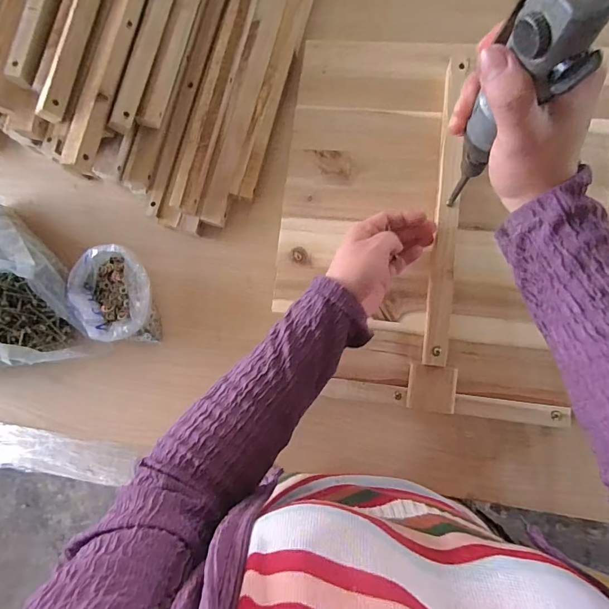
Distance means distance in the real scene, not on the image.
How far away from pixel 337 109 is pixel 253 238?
7.21 inches

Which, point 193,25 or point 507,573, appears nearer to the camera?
point 507,573

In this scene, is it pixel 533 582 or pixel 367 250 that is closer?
pixel 533 582

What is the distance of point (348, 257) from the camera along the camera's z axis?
1.195ft

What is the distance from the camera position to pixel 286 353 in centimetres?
34.2

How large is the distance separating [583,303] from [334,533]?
0.209 meters

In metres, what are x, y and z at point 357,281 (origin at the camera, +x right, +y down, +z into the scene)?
(0.046, -0.020, 0.354)

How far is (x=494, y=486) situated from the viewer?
16.87 inches

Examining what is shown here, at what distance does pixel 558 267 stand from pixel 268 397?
0.753 feet

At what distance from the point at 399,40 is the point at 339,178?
18.8 centimetres

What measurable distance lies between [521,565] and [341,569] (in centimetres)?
11.2

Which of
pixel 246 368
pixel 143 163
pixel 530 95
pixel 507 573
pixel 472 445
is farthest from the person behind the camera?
pixel 143 163

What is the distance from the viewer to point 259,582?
0.669 ft

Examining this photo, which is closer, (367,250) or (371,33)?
(367,250)

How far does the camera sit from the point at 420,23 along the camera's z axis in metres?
0.484

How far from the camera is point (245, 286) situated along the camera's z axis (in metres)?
0.477

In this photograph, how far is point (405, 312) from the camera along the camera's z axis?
442 millimetres

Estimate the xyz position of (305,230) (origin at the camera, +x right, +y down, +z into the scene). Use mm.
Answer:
(2, -85, 466)

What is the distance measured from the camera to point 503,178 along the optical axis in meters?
0.258

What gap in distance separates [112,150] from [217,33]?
0.654ft

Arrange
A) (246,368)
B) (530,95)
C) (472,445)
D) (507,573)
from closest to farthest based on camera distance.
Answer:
(530,95) < (507,573) < (246,368) < (472,445)

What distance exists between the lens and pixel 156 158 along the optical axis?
482mm

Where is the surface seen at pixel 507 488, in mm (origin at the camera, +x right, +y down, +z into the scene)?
(214, 194, 427)
